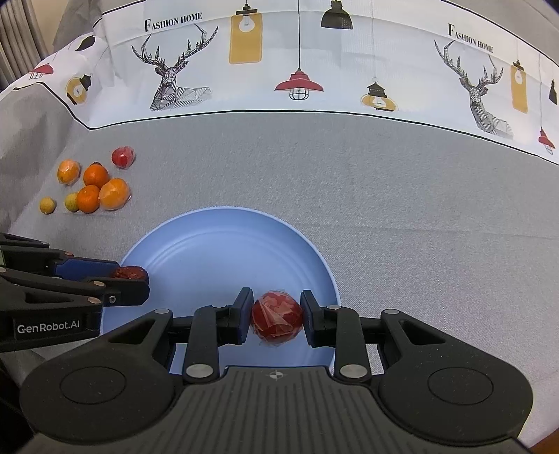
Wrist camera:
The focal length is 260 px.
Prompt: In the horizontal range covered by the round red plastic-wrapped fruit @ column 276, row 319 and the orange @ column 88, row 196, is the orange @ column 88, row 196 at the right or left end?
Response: Left

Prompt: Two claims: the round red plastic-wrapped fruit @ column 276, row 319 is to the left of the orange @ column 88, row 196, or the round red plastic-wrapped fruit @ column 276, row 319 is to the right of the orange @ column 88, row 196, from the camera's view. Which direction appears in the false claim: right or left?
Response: Left

